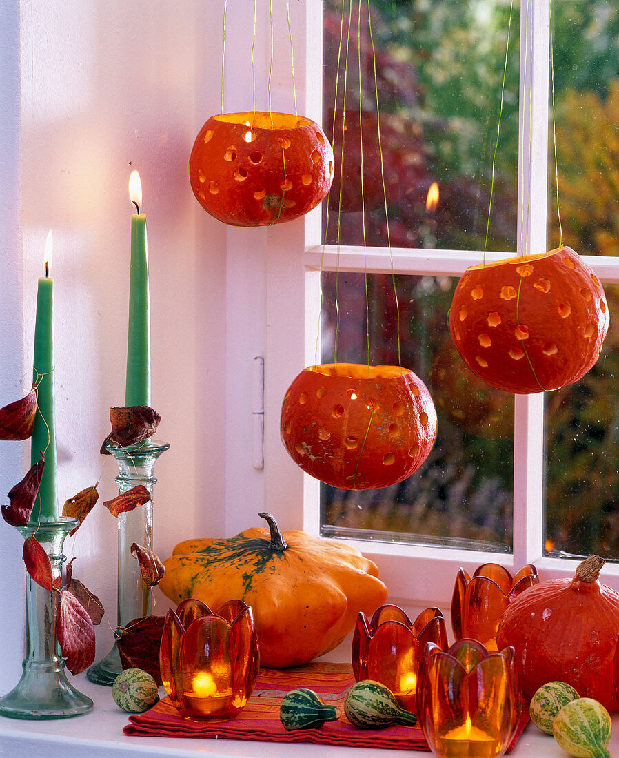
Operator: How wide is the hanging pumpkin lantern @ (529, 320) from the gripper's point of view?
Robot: 0.5 ft
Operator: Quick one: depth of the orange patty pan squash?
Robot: 4.3 ft
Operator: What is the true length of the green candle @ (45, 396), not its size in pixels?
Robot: 0.8 ft
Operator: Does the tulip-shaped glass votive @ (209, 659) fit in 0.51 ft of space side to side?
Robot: yep
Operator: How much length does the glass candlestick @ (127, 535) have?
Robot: 0.8 ft
